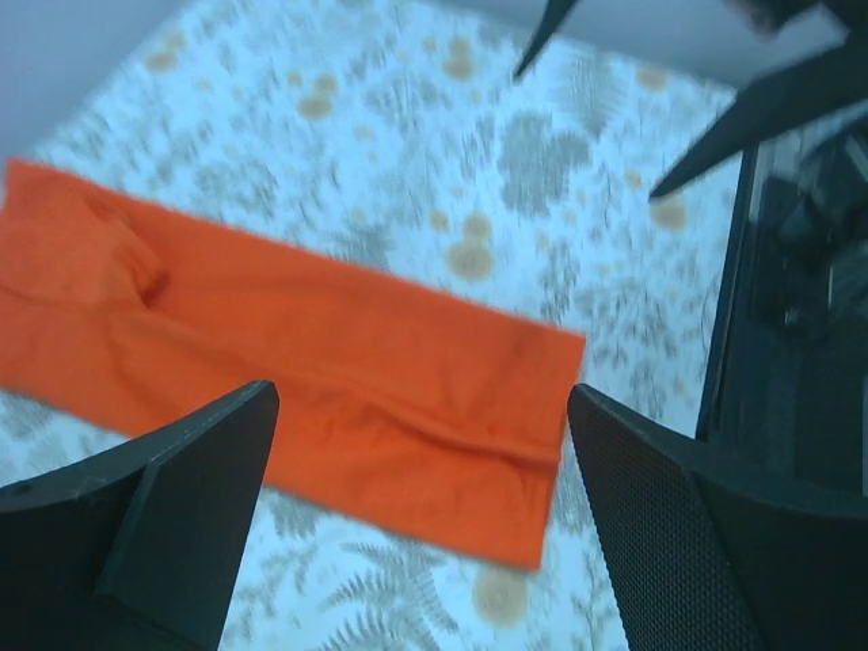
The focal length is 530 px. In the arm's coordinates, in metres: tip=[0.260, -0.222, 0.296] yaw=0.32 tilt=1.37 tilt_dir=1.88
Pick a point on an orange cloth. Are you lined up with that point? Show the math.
Orange cloth: pixel (423, 399)
Going straight down, the gripper lands at: (401, 532)
Error right in the image ≈ 0.016 m
Error up in the image ≈ 0.106 m
Image right, in the arm's axes = (cos(yaw), sin(yaw)) = (cos(0.32), sin(0.32)) = (0.949, 0.315)
Image up, in the arm's axes = (-sin(yaw), cos(yaw)) = (-0.315, 0.949)
Move = error right × image right + error up × image up = 0.016 × (0.949, 0.315) + 0.106 × (-0.315, 0.949) = (-0.018, 0.106) m
Goal = tip + move = (0.260, -0.222) + (-0.018, 0.106) = (0.242, -0.116) m
Distance to move = √((-0.018)² + 0.106²) = 0.108 m
Lined up (within 0.02 m)? 0.108 ≥ 0.02, so no
